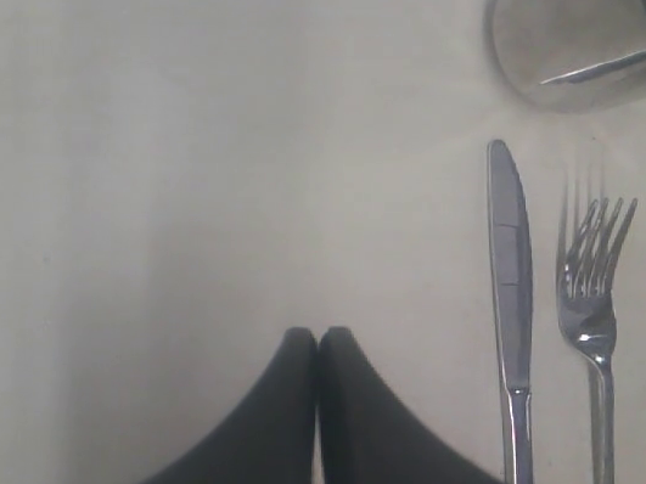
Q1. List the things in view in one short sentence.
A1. A knife, a fork and part of a rounded shiny object are on a pale surface, with dark gripper fingers at the bottom edge.

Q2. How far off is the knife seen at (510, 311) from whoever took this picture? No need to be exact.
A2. 248 mm

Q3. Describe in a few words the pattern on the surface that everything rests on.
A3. Plain, with soft shadows

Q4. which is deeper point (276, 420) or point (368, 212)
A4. Point (368, 212)

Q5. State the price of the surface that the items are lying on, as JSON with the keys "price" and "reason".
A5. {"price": null, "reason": "can't tell the price from a photo"}

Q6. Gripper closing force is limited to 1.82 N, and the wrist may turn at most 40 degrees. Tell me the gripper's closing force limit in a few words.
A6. 1.82 N

